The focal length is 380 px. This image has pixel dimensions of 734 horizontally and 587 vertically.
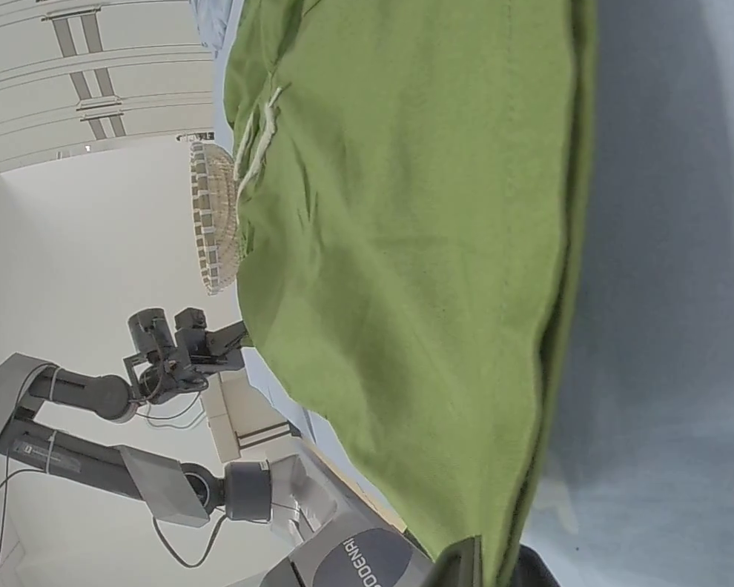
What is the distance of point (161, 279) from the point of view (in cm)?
305.2

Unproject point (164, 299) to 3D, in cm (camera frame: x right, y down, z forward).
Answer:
(-163.7, 0.9, 307.3)

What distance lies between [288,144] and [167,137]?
8.557ft

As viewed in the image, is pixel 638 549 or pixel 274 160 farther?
pixel 274 160

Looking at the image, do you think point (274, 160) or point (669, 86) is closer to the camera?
point (669, 86)

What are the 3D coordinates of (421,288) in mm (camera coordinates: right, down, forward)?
(17, -2, 122)

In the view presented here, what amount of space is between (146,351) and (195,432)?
116.15 inches

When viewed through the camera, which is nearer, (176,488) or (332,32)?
(332,32)

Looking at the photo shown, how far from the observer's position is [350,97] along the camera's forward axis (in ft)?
0.528

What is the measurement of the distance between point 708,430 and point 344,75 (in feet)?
0.607

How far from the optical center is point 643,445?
0.063m

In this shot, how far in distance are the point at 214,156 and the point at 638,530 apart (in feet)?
2.260

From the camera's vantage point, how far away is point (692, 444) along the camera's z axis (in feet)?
0.171

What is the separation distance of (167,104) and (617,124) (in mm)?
2506

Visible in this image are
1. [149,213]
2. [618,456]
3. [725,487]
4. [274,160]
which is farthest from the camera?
[149,213]

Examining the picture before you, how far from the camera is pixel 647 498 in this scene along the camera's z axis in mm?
62

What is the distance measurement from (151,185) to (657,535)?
327.0cm

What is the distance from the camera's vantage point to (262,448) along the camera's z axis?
3424 mm

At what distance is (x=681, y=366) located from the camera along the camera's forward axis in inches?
2.13

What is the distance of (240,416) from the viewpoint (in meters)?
3.403

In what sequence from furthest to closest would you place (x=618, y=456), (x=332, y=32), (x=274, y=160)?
(x=274, y=160) → (x=332, y=32) → (x=618, y=456)

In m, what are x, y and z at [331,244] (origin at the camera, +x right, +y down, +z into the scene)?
(-0.018, -0.025, 0.204)

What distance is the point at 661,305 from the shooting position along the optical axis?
58 mm
